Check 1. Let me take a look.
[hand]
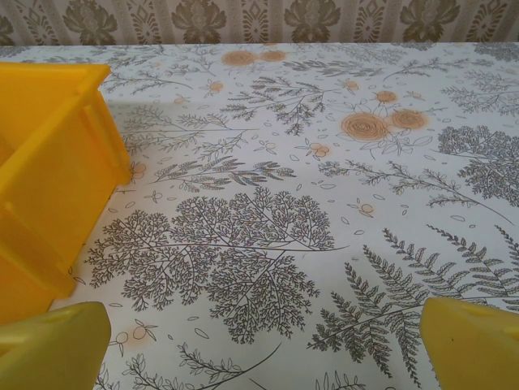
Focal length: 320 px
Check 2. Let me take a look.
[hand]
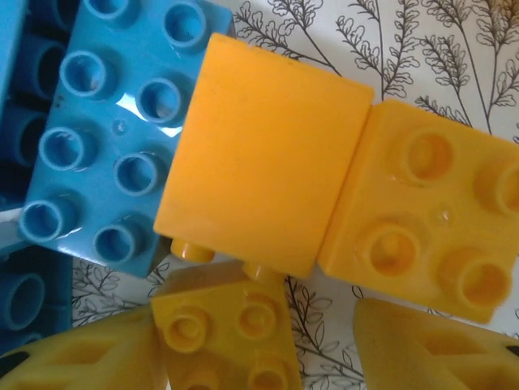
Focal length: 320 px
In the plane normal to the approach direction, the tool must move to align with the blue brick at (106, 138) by 1 inch left and 2 inches up.
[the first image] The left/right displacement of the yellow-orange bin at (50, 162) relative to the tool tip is 4 inches left.
